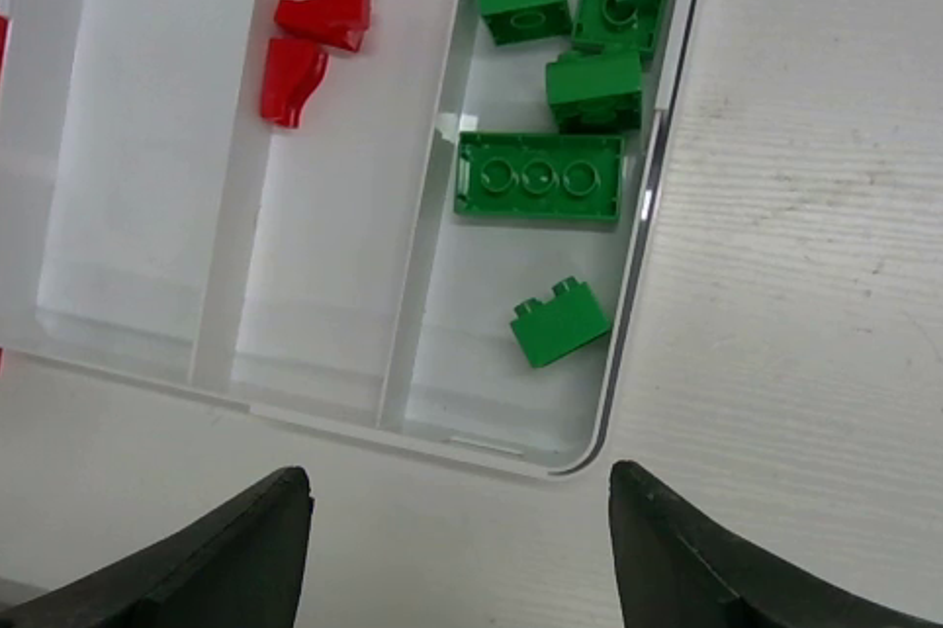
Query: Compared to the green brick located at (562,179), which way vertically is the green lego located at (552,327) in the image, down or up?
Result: Down
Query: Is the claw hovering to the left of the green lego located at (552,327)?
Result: Yep
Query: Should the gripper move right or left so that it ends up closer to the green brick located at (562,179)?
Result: Right
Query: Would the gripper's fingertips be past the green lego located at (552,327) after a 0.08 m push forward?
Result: Nope
